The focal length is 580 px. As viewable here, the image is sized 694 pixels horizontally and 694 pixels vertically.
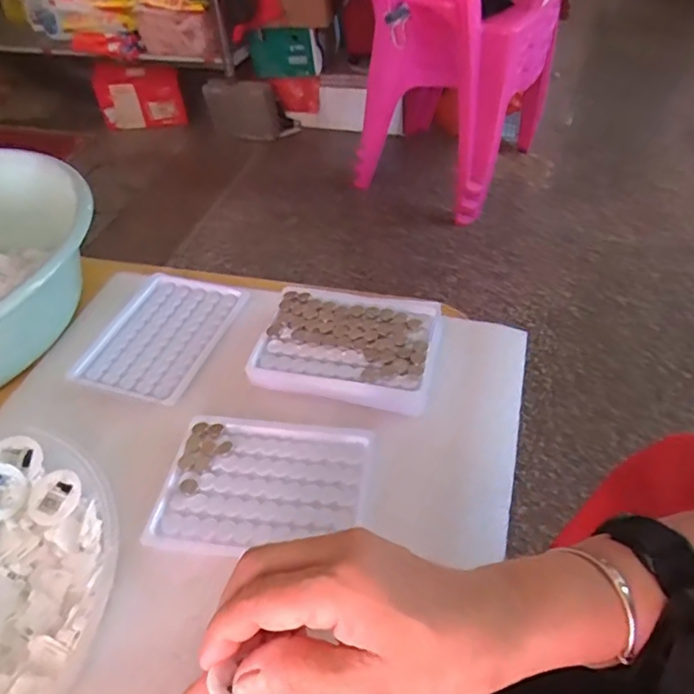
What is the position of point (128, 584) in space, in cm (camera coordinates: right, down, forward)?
(-12.5, 13.6, 33.1)

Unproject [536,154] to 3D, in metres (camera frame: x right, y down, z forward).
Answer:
(0.703, -0.714, 2.149)

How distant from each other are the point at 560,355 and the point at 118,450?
1.217 metres

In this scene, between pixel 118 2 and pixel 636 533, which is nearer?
pixel 636 533

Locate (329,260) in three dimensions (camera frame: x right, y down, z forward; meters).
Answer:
(-0.051, -0.252, 1.678)

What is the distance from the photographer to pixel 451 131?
81.00 inches

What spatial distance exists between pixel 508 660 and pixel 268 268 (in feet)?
4.915

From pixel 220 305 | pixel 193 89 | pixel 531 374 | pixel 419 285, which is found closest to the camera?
pixel 220 305

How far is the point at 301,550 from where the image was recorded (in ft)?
0.824

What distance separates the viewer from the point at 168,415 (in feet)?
1.347

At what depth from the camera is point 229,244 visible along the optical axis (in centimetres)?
175.4

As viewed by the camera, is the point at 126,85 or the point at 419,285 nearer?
the point at 419,285

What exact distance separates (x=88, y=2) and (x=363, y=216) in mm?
1315

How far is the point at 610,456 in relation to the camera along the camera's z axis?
47.46 inches

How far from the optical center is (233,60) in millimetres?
2201

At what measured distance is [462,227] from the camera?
6.014ft

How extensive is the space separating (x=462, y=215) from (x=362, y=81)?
0.825 m

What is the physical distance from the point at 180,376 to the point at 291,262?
126.5 cm

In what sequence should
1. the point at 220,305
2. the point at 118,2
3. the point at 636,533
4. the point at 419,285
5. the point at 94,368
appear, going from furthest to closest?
the point at 118,2
the point at 419,285
the point at 220,305
the point at 94,368
the point at 636,533

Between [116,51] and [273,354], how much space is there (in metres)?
2.249

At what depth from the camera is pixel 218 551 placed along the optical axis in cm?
34.0

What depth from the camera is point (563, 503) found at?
1126 mm

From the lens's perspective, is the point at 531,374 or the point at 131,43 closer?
the point at 531,374
